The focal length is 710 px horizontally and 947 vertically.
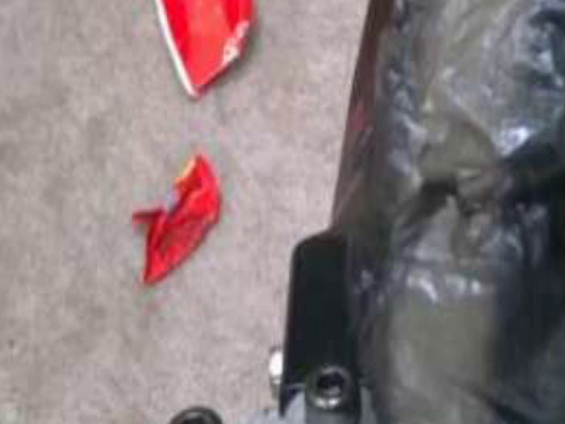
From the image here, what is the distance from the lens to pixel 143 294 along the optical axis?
477 mm

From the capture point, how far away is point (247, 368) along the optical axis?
1.501 ft

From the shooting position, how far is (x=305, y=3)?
62.1 cm

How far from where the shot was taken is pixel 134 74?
56.5cm

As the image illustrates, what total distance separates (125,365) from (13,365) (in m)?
0.067

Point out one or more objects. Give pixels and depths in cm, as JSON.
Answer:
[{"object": "small red scrap", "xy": [177, 214], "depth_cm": 49.8}]

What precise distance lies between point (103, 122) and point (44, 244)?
89mm

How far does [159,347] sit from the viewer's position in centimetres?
46.0

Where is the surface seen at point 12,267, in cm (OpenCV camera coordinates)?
(-17.5, 2.7, 47.8)

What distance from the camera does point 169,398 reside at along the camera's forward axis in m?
0.445

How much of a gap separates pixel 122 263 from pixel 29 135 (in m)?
0.110

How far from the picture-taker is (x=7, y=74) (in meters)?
0.552

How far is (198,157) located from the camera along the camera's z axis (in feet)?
1.694

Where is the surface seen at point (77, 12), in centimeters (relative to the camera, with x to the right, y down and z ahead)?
(-16.6, -12.3, 59.2)

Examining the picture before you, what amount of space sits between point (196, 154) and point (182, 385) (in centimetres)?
13.1
